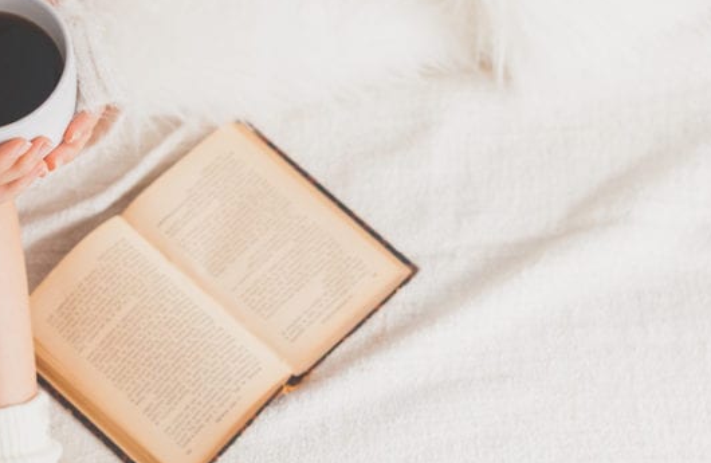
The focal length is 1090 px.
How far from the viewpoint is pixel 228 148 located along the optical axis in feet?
3.19

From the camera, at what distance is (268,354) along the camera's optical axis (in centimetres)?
89

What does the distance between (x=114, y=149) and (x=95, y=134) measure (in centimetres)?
18

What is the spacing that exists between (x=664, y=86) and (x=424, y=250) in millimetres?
265

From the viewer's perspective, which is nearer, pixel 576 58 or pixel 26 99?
pixel 26 99

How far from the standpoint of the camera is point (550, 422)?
35.0 inches

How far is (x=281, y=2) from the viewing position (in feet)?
3.10

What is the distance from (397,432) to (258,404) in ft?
0.38

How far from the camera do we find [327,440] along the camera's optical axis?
0.87 m

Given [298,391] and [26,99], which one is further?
[298,391]

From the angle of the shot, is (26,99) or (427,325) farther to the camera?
(427,325)

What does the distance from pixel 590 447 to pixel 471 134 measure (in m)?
0.30

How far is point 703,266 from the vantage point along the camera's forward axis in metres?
0.95

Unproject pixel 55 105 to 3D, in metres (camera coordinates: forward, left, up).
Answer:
(0.60, 0.17, 0.07)

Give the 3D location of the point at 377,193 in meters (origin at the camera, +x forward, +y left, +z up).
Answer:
(0.97, -0.02, 0.03)

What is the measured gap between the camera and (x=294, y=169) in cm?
97

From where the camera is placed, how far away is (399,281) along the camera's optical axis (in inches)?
36.9

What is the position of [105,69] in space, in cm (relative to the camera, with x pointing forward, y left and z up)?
(66, 15, 10)

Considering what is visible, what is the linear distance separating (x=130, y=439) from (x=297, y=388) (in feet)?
0.47

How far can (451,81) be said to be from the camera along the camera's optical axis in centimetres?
101

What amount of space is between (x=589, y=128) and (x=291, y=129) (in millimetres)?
265
